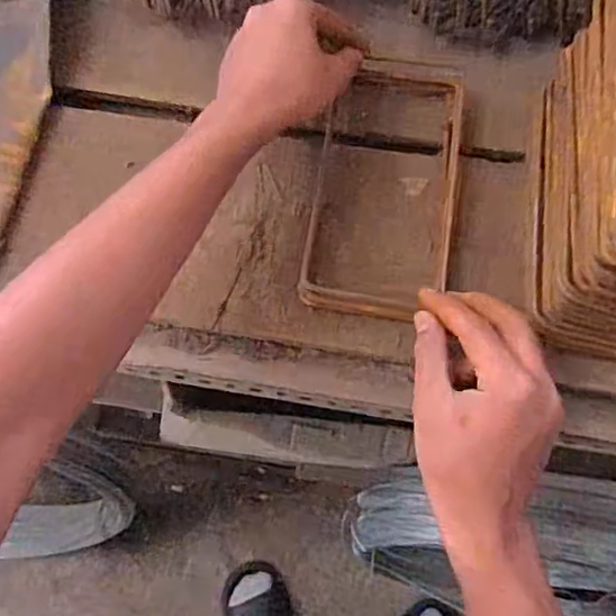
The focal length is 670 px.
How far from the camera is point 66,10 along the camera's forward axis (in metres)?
0.52

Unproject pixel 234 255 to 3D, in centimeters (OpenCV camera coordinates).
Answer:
(-5.6, -4.1, 49.2)

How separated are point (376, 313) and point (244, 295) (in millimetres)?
94

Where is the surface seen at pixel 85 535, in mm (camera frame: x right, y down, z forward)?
(-441, 437, 1345)

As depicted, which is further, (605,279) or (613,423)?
(613,423)

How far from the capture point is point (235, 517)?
139.9cm

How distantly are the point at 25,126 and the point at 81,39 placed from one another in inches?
3.83

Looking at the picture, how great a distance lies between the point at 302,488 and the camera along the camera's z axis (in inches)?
55.36

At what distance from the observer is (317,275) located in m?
0.50

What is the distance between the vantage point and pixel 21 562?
51.27 inches

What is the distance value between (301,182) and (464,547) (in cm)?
27.2

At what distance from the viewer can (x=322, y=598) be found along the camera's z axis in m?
1.38

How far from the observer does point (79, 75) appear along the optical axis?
527 millimetres

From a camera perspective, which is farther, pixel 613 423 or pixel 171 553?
pixel 171 553

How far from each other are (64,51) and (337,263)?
0.931 feet

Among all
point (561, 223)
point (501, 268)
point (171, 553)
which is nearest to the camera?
point (561, 223)

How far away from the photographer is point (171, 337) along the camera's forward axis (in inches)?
19.19

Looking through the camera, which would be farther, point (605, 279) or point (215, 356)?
point (215, 356)

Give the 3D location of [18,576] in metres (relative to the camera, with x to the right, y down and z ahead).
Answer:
(-0.552, 0.498, 1.297)

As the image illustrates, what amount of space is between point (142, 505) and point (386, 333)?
3.398 feet

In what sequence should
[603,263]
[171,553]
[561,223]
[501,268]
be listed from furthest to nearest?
[171,553] → [501,268] → [561,223] → [603,263]

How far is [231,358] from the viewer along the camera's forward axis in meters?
0.49

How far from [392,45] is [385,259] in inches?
7.46
